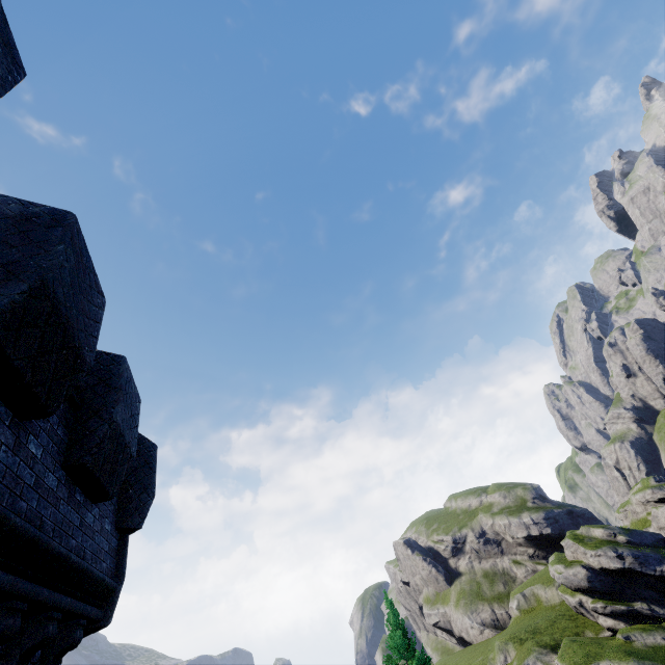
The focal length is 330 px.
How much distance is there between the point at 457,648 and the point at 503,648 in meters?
33.9

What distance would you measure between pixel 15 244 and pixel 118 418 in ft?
8.77

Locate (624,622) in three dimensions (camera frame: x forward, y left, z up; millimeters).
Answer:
(38531, -33895, -33655)

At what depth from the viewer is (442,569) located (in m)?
69.2

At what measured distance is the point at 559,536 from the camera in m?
60.3

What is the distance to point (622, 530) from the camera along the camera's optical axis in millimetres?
43094

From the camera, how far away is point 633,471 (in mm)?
74000

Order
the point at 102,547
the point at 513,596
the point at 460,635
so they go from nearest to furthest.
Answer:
the point at 102,547
the point at 513,596
the point at 460,635

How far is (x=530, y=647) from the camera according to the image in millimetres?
42875

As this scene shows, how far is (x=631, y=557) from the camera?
129 ft

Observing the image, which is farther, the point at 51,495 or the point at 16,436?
the point at 51,495

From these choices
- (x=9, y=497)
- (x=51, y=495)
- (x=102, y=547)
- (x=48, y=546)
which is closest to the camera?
(x=9, y=497)

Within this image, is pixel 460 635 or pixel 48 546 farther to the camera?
pixel 460 635

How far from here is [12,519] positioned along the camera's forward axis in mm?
3027

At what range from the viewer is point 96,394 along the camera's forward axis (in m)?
4.88

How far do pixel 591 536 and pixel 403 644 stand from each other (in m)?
34.2

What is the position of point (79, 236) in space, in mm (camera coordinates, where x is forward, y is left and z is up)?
(3783, 2879, 1094)

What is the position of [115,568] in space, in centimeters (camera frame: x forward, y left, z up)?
(590, 385, -420)

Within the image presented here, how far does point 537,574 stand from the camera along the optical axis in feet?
183

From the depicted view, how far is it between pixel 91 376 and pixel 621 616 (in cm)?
5993

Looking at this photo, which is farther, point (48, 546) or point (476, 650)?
point (476, 650)

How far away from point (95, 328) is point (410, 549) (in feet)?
292

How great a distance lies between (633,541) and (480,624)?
104 ft
